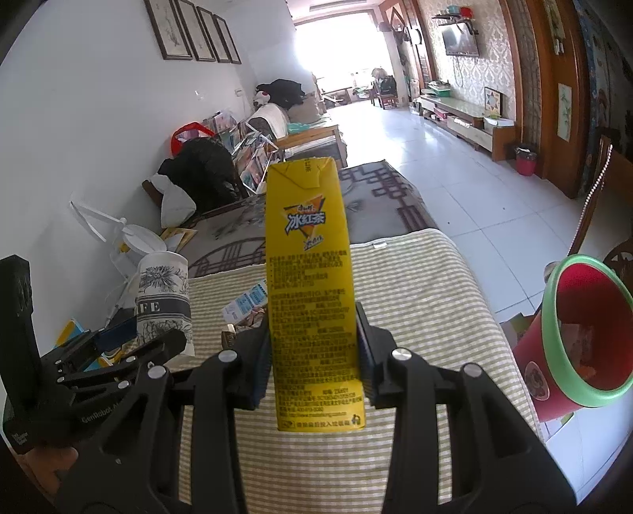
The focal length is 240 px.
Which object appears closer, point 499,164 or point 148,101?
point 148,101

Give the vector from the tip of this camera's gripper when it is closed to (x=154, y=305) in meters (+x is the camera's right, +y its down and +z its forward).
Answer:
(-0.118, 0.006, 0.019)

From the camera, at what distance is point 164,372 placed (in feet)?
0.214

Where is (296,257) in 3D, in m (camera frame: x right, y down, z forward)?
(-0.008, 0.004, 0.109)

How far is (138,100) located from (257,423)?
4.175ft

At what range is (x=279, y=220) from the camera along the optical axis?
0.373 ft

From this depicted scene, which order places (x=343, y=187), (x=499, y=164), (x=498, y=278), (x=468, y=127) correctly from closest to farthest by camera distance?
(x=343, y=187), (x=498, y=278), (x=499, y=164), (x=468, y=127)

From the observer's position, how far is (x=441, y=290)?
33.5cm

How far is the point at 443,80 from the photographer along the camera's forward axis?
2626 mm

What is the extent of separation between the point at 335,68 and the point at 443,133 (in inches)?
116.01

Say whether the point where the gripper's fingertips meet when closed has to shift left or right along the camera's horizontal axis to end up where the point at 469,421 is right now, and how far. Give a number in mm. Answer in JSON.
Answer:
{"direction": "right", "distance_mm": 44}

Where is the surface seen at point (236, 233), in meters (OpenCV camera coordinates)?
(-0.212, -0.041, 0.641)

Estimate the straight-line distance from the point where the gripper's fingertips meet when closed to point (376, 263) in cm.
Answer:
30.7

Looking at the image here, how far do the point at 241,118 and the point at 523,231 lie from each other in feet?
8.544

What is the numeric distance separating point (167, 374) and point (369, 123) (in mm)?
4249

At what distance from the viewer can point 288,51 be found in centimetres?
268.9

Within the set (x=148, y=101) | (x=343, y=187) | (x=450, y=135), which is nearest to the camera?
(x=343, y=187)

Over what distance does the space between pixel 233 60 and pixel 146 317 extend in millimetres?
3047

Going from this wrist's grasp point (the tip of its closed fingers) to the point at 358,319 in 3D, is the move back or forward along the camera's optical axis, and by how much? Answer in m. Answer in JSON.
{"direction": "back", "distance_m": 0.026}

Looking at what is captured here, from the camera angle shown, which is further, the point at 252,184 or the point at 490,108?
the point at 490,108

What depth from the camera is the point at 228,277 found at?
20.11 inches

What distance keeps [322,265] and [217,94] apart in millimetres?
2165

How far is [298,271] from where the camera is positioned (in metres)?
0.107

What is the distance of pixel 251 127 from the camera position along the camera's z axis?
1783 mm

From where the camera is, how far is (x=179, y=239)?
0.716m

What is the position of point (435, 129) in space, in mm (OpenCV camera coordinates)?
(1683, -1655, 2790)

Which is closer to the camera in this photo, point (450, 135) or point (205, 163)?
point (205, 163)
